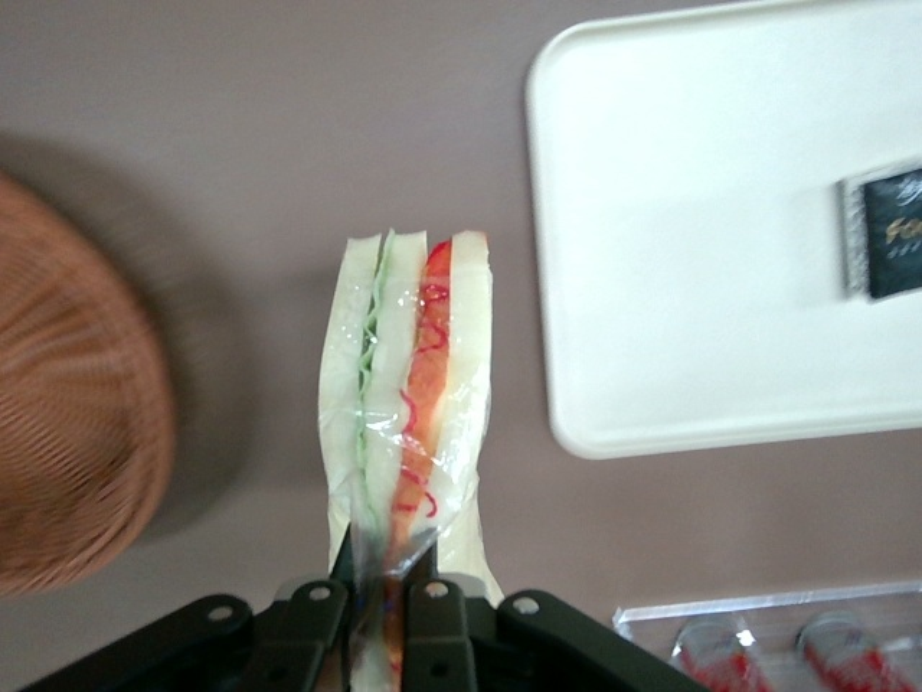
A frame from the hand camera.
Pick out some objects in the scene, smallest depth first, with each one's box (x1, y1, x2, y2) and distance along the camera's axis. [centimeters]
- black packet: [840, 160, 922, 300]; 31.3 cm
- white tray: [529, 0, 922, 458]; 33.3 cm
- brown wicker basket: [0, 174, 176, 595]; 37.4 cm
- red and clear jar: [797, 613, 918, 692]; 42.7 cm
- red and clear jar: [676, 617, 772, 692]; 43.5 cm

